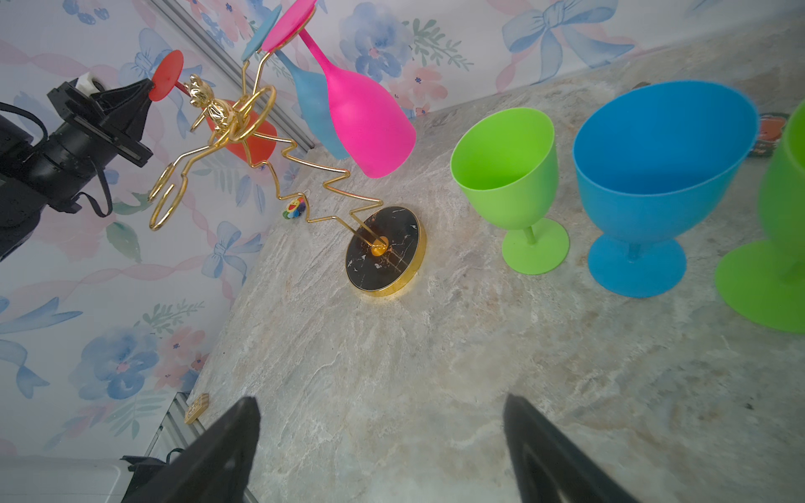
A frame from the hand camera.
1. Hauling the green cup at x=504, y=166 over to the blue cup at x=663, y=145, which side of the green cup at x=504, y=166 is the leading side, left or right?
right
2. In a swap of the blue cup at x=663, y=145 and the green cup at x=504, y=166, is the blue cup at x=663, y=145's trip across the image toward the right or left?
left
